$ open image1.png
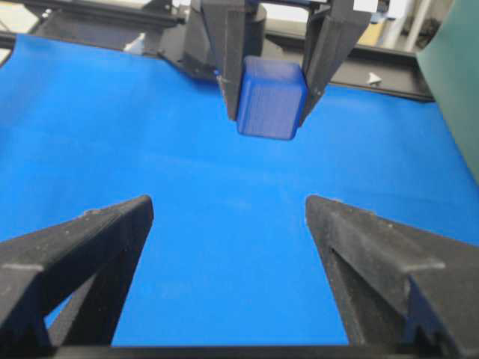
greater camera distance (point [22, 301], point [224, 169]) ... point [224, 169]
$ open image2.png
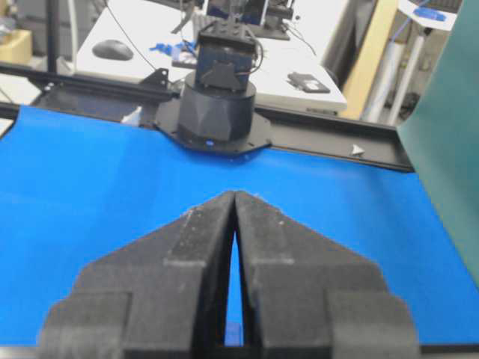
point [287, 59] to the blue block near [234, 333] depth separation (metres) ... 0.905
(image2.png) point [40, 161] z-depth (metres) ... 0.664
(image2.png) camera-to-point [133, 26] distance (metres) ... 1.289
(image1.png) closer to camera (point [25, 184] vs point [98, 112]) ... point [25, 184]
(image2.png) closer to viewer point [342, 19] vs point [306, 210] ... point [306, 210]
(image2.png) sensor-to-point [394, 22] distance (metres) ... 2.195
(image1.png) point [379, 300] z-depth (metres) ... 0.119
